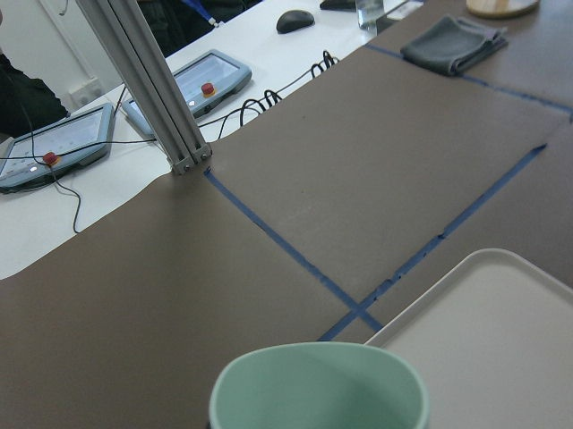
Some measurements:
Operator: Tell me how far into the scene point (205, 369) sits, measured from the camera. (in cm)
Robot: 43.1 centimetres, roughly.
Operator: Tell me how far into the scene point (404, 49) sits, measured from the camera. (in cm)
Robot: 72.7 centimetres, roughly.
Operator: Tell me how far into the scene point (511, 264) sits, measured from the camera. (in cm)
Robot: 41.9 centimetres, roughly.
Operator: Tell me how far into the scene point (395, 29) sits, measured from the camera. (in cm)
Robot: 81.6 centimetres, roughly.
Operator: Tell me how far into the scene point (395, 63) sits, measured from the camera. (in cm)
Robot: 73.6 centimetres, roughly.
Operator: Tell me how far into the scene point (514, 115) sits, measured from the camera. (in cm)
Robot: 56.9 centimetres, roughly.
